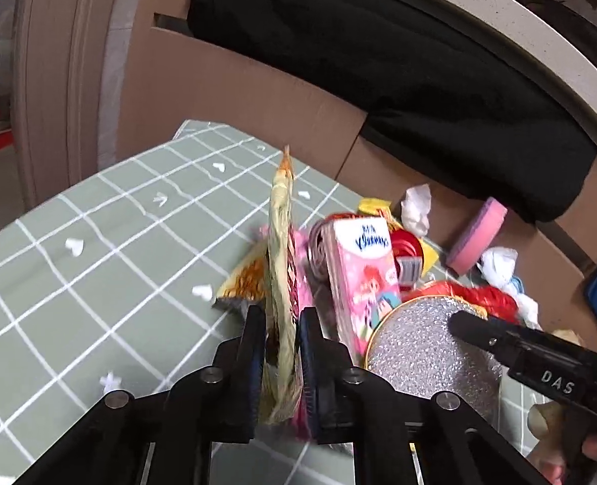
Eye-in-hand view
- the point at (x=169, y=121) rearward offset from the point at (x=342, y=354): 429 millimetres
- estimated depth of the point at (x=103, y=58): 435 millimetres
- line length the point at (x=103, y=58) to the point at (x=342, y=354): 647 millimetres
- Euclidean distance the point at (x=169, y=121) to the point at (x=324, y=420): 588 millimetres
- the point at (x=305, y=73) vs the point at (x=493, y=394) farther: the point at (x=305, y=73)
- more distant: the point at (x=324, y=420) or the point at (x=370, y=356): the point at (x=370, y=356)
